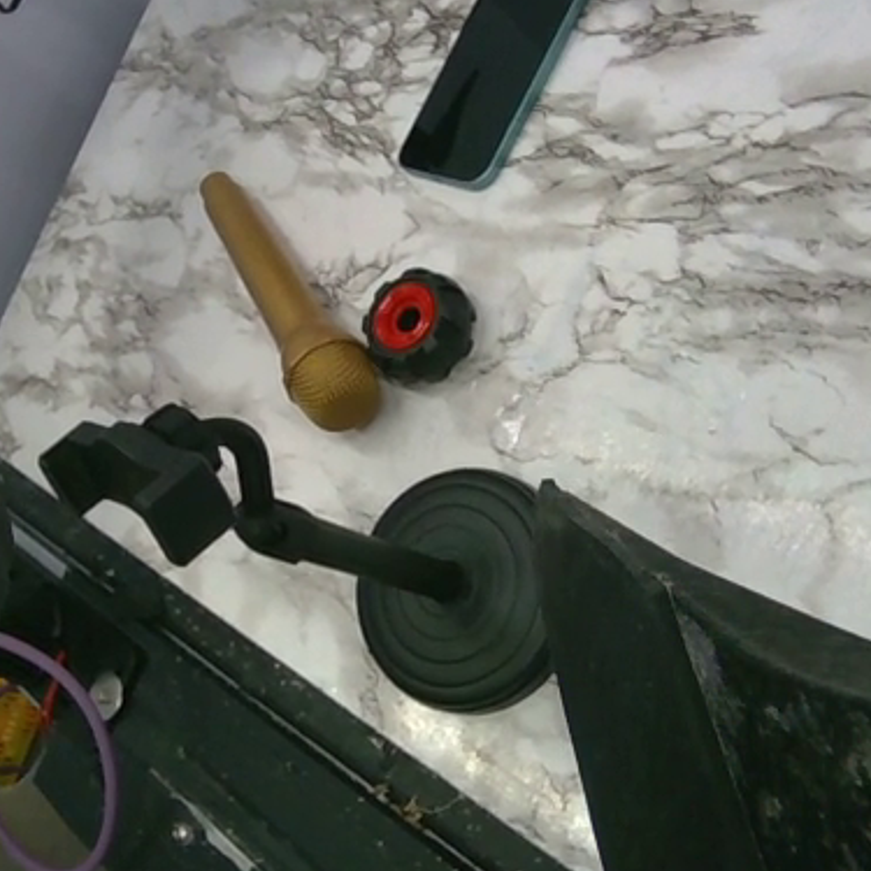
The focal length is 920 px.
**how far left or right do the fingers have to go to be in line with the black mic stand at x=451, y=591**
Right by 72mm

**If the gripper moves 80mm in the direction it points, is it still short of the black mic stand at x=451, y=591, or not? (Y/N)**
Y

